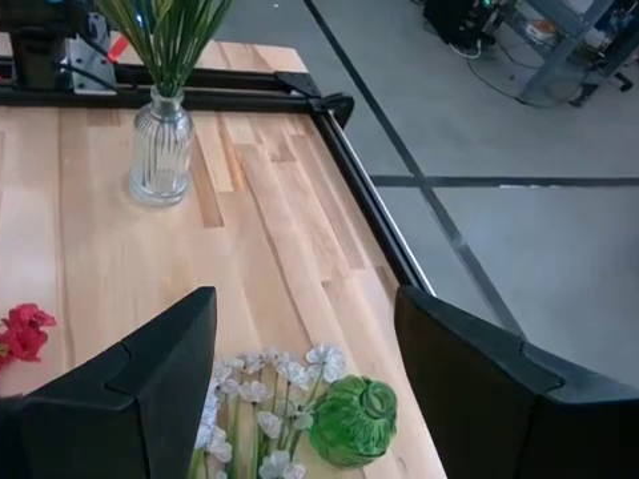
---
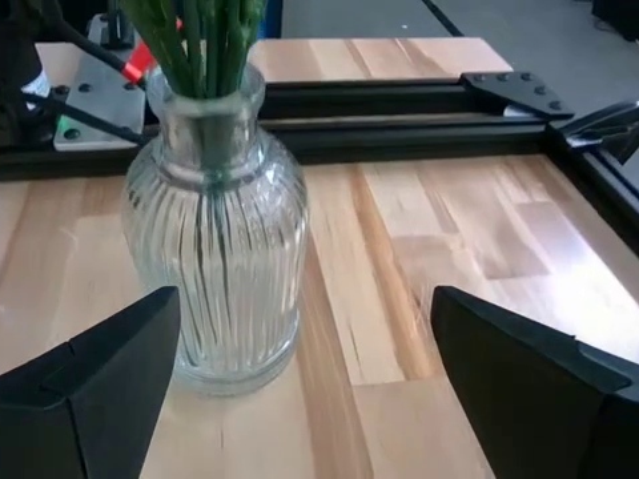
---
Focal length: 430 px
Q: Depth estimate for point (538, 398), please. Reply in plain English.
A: 2.9 inches.
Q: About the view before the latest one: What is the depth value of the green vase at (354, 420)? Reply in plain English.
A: Somewhere near 13.1 inches.
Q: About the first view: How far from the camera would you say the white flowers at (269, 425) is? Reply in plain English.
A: Roughly 13.7 inches from the viewpoint.
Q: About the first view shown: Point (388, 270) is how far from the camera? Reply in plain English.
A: Maybe 20.4 inches.
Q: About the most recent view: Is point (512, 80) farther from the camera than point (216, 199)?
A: yes
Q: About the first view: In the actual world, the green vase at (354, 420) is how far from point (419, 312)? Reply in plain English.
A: Roughly 10.6 inches in a straight line.
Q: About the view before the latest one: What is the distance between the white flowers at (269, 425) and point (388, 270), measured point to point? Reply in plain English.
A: They're about 9.4 inches apart.
